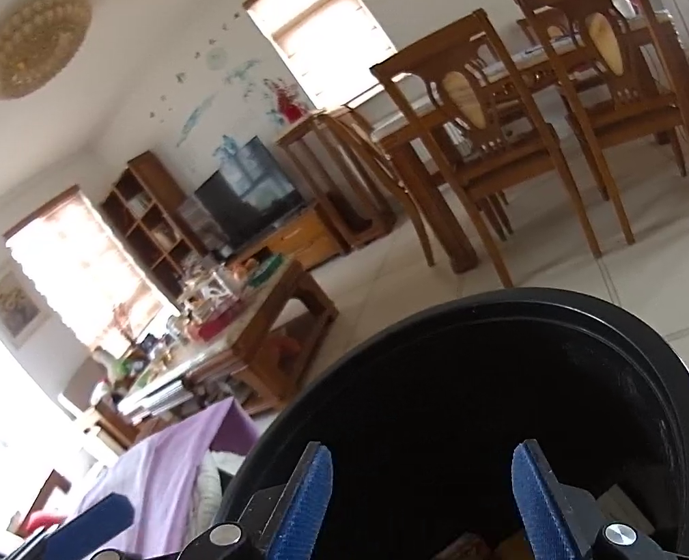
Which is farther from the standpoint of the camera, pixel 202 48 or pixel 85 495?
pixel 202 48

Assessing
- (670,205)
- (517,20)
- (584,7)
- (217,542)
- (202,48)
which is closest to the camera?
(217,542)

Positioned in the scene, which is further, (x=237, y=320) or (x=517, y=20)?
(x=517, y=20)

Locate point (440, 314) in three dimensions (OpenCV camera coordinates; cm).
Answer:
(6.1, 2.2, 26.8)

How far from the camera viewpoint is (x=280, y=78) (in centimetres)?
343.7

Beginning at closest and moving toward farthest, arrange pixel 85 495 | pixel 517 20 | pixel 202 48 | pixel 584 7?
pixel 85 495 < pixel 584 7 < pixel 517 20 < pixel 202 48

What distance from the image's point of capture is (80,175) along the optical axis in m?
4.219

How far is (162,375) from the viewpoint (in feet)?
7.465

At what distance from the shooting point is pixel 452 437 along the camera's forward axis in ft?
0.954

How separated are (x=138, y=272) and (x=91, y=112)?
1.914 metres

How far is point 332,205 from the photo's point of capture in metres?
3.451

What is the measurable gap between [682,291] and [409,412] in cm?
124.5

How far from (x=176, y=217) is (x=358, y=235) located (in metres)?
2.027

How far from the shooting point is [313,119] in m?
3.106

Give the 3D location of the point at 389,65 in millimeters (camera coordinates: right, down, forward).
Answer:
(120, -722, 1286)

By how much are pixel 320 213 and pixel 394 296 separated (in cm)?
141.7

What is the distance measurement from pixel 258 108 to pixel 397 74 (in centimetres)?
266.9

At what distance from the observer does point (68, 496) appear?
2.232m

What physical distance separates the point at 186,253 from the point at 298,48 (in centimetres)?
237.2

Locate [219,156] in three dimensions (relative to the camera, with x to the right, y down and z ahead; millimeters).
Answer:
(-1261, -1246, 3983)

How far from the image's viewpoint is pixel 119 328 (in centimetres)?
373.4

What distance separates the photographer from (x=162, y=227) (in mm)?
4296
